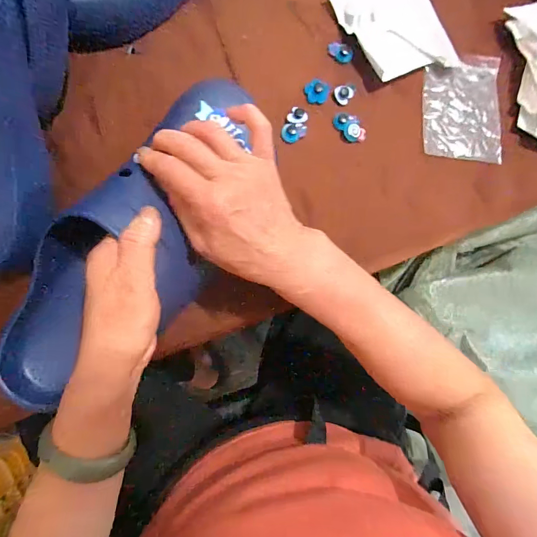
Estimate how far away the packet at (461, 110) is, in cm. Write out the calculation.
Edges: (468, 56), (468, 160)
Physical size ≈ 11.1 cm
Apparent size = 160 − 56 = 104 px
Focal length ≈ 370 px
Distance = focal length × physical size / apparent size = 370 × 11.1 / 104 = 39.5 cm
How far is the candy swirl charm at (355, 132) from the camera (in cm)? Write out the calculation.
Edges: (343, 132), (366, 132)
Physical size ≈ 2.4 cm
Apparent size = 366 − 343 = 23 px
Distance = focal length × physical size / apparent size = 370 × 2.4 / 23 = 38.6 cm
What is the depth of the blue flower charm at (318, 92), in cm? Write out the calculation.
Edges: (303, 91), (330, 91)
Physical size ≈ 2.8 cm
Apparent size = 330 − 303 = 27 px
Distance = focal length × physical size / apparent size = 370 × 2.8 / 27 = 38.4 cm
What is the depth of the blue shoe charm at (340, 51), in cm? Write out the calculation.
Edges: (327, 52), (353, 52)
Physical size ≈ 2.7 cm
Apparent size = 353 − 327 = 26 px
Distance = focal length × physical size / apparent size = 370 × 2.7 / 26 = 38.4 cm
